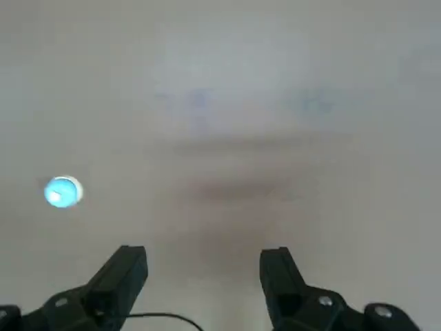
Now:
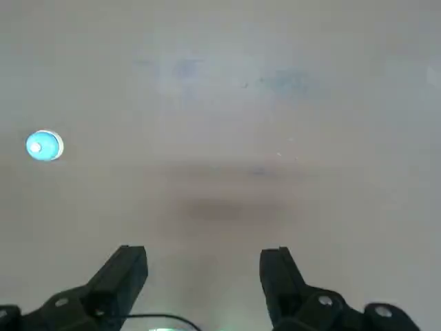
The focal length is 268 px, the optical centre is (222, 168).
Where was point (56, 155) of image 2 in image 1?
[75, 199]
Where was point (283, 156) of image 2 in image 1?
[312, 180]
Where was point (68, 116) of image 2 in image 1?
[83, 159]
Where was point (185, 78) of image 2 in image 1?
[200, 109]
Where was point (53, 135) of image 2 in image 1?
[70, 181]
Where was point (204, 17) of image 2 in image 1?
[215, 42]
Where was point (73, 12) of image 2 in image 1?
[77, 53]
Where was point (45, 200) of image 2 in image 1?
[70, 244]
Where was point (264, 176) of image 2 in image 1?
[293, 202]
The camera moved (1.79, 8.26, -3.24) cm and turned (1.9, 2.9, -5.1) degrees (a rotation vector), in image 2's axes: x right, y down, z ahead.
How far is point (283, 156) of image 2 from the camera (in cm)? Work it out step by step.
Match in image 1: (312, 180)
Lens distortion: small
Without the rotation = (312, 180) rotated by (-1.9, -2.9, 5.1) degrees = (296, 196)
Parallax in y = 196 - 156 = 40 px
Pixels from centre = 196 - 168 = 28 px
Depth = (focal length * move down - pixels from centre * move ahead) / parallax = (268 * 8.26 - 28 * (-3.24)) / 40 = (2213.68 - (-90.72)) / 40 = 2304.4 / 40 = 57.6 cm
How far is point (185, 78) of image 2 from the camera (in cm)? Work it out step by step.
Match in image 1: (200, 109)
Lens distortion: small
Without the rotation = (200, 109) rotated by (-1.9, -2.9, 5.1) degrees = (191, 116)
Parallax in y = 116 - 78 = 38 px
Pixels from centre = 116 - 168 = -52 px
Depth = (focal length * move down - pixels from centre * move ahead) / parallax = (268 * 8.26 - (-52) * (-3.24)) / 38 = (2213.68 - 168.48) / 38 = 2045.2 / 38 = 53.8 cm
